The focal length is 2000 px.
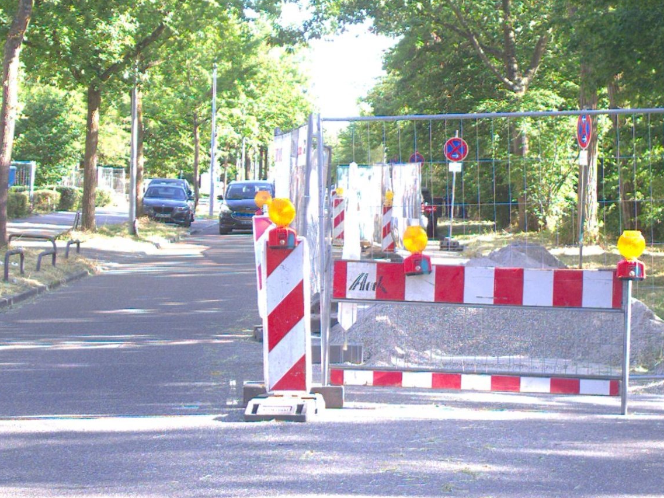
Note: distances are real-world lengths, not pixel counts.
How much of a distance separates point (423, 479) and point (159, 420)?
10.1 ft

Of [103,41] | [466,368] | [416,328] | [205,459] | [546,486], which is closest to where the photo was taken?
[546,486]

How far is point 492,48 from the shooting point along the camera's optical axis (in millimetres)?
61297

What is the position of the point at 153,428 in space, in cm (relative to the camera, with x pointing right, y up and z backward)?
(-114, -114, -1280)

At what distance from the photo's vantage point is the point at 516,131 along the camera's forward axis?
2274 inches

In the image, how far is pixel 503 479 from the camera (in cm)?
1062

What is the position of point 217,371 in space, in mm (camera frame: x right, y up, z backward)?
(-956, -1020, -16744)

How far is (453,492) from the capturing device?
9.97 metres

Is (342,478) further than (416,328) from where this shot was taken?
No

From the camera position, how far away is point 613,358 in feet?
58.9

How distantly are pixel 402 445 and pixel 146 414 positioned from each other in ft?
7.82

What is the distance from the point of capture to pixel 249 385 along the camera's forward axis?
50.9 feet

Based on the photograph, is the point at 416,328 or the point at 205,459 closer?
the point at 205,459

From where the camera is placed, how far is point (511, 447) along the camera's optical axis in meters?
11.9

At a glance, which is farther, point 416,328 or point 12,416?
point 416,328

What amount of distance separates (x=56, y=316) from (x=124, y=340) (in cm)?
402

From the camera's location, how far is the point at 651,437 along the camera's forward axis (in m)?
12.7

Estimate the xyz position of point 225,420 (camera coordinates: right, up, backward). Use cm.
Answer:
(-70, -112, -1321)

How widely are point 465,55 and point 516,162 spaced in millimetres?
5254

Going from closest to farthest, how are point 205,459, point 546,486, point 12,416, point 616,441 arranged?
point 546,486, point 205,459, point 616,441, point 12,416

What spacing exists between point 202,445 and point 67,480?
1.41 m

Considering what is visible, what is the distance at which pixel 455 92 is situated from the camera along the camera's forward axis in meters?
66.2

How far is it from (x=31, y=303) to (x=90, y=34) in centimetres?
2093
